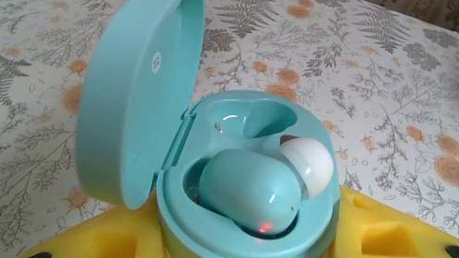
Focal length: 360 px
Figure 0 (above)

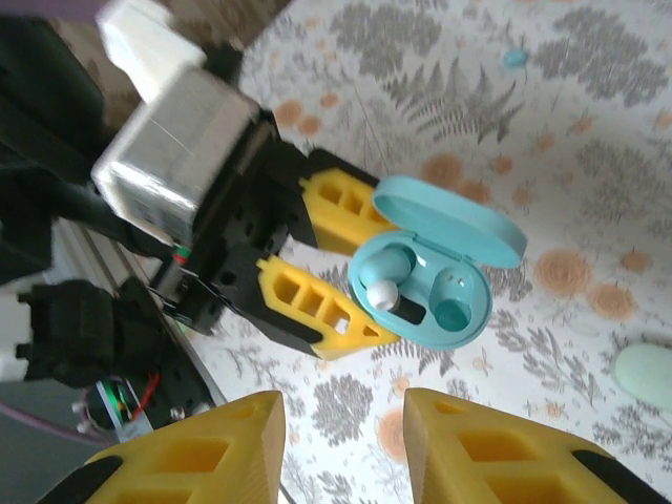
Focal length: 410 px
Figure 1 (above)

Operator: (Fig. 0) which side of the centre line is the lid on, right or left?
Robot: left
